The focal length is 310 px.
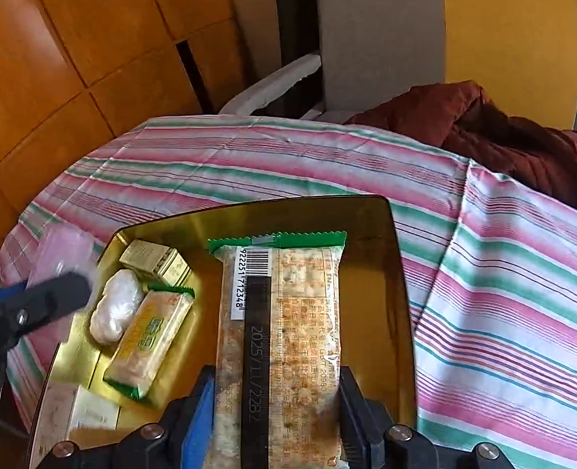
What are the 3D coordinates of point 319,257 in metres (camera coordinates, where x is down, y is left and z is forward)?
(0.010, -0.013, 0.128)

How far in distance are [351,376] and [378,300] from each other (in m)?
0.137

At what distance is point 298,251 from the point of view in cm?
12.9

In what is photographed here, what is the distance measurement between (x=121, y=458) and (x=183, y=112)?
3.924ft

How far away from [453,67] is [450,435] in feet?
2.729

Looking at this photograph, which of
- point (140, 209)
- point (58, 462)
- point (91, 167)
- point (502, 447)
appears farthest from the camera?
point (91, 167)

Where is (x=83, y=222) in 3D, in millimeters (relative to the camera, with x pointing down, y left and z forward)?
(-36, 348, 443)

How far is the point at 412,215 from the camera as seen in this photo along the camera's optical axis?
28.5cm

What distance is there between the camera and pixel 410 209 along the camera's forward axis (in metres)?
0.290

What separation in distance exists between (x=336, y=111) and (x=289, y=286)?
3.053 ft

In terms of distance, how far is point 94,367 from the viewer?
0.235m

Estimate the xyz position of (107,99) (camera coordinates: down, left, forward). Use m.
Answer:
(-0.457, 0.550, 0.781)

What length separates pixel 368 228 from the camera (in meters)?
0.253

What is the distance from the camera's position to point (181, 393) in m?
0.207

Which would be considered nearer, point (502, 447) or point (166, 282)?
point (502, 447)

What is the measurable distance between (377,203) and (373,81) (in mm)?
740

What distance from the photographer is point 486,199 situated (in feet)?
0.977

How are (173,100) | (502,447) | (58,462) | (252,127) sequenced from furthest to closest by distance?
(173,100) > (252,127) > (502,447) > (58,462)

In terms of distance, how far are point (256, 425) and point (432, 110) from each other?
0.493 metres

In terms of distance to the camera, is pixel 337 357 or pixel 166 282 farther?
pixel 166 282

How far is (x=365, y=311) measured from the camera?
0.226 metres

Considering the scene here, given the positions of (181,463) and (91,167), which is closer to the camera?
(181,463)

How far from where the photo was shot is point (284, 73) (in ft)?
2.501
